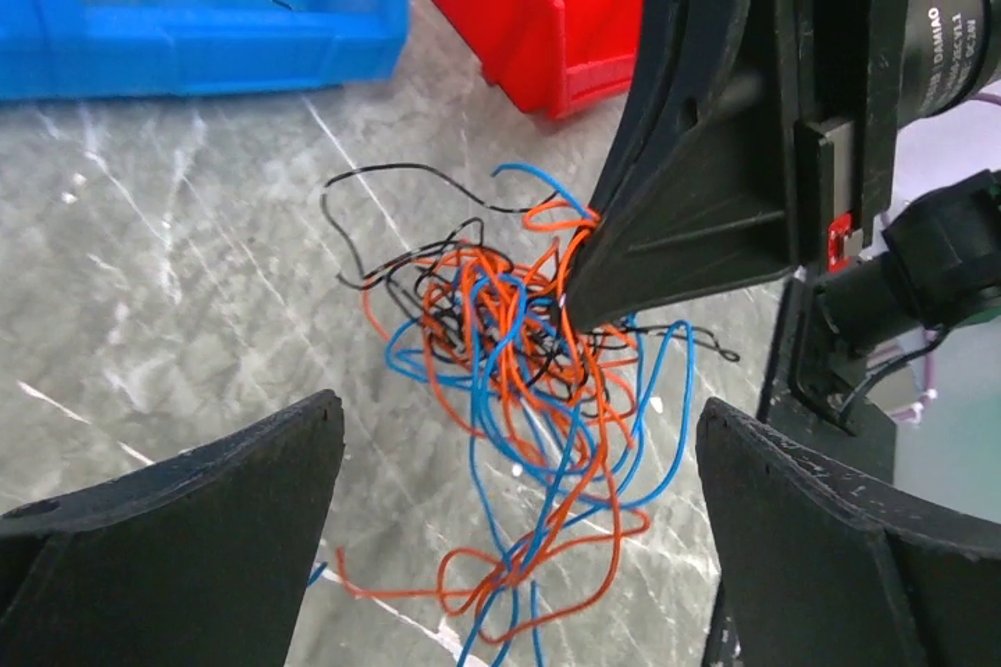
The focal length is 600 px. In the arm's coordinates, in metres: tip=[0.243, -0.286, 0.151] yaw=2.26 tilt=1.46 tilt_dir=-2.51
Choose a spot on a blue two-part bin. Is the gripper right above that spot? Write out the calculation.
Blue two-part bin: pixel (43, 49)
Where the gripper would land: (379, 528)
Offset right in the picture ~ -0.163 m
Offset up in the picture ~ 0.139 m
Picture right, in the arm's axes = (cos(yaw), sin(yaw)) = (cos(2.26), sin(2.26)) = (-0.636, 0.772)
Picture up, in the arm's axes = (-sin(yaw), cos(yaw)) = (-0.772, -0.636)
Move = offset right * picture right + offset up * picture up = -0.163 * (-0.636, 0.772) + 0.139 * (-0.772, -0.636) = (-0.004, -0.214) m
Target = tip + move = (0.243, -0.286) + (-0.004, -0.214) = (0.239, -0.500) m
Length of the move = sqrt((-0.004)**2 + (-0.214)**2) = 0.214 m
Lined up (within 0.02 m)? 0.214 >= 0.02, so no
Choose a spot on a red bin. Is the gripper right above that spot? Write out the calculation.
Red bin: pixel (555, 47)
Where the gripper would land: (379, 528)
Offset right in the picture ~ 0.046 m
Offset up in the picture ~ 0.279 m
Picture right, in the arm's axes = (cos(yaw), sin(yaw)) = (cos(2.26), sin(2.26)) = (-0.636, 0.772)
Picture up, in the arm's axes = (-sin(yaw), cos(yaw)) = (-0.772, -0.636)
Move = offset right * picture right + offset up * picture up = 0.046 * (-0.636, 0.772) + 0.279 * (-0.772, -0.636) = (-0.245, -0.142) m
Target = tip + move = (0.243, -0.286) + (-0.245, -0.142) = (-0.002, -0.428) m
Length of the move = sqrt((-0.245)**2 + (-0.142)**2) = 0.283 m
Lined up (within 0.02 m)? 0.283 >= 0.02, so no
